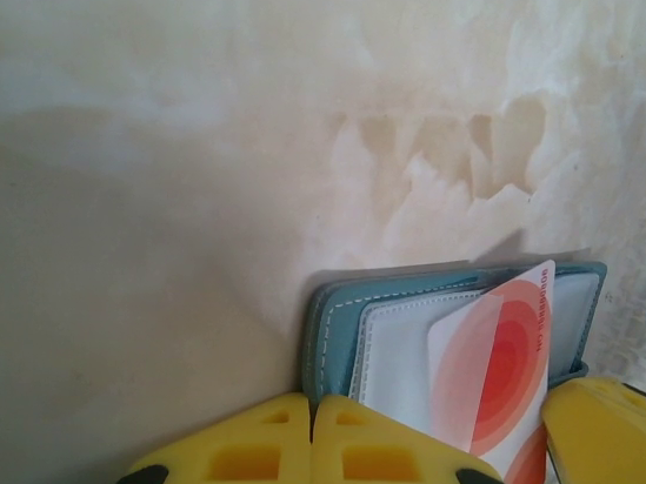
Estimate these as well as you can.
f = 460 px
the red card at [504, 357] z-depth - 13 cm
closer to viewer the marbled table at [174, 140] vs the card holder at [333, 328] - the marbled table
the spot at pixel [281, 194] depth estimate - 7 cm
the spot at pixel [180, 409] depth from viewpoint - 7 cm
